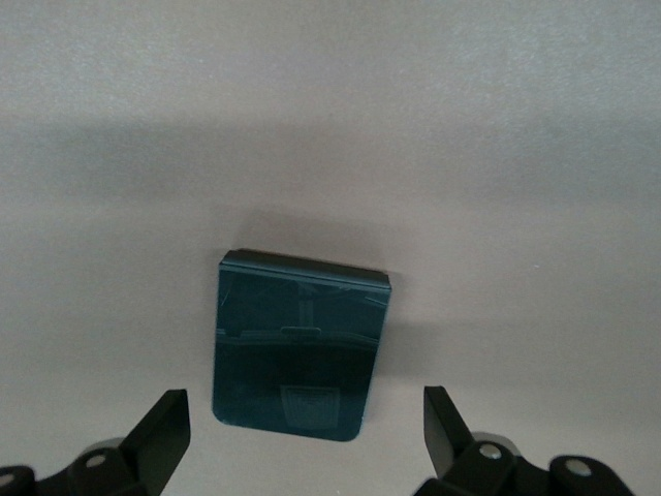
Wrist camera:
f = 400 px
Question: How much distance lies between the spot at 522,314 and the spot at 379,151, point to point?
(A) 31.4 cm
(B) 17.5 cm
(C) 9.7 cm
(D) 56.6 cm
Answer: C

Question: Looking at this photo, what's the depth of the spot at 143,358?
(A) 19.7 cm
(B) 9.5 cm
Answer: A

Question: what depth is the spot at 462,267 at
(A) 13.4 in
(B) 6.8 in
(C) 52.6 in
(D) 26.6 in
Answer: B

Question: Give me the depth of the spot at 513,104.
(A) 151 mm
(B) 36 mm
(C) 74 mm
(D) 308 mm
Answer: A

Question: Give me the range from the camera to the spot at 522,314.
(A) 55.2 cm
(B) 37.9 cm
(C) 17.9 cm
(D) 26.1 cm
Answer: C

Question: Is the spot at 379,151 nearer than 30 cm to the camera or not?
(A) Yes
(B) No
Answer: A

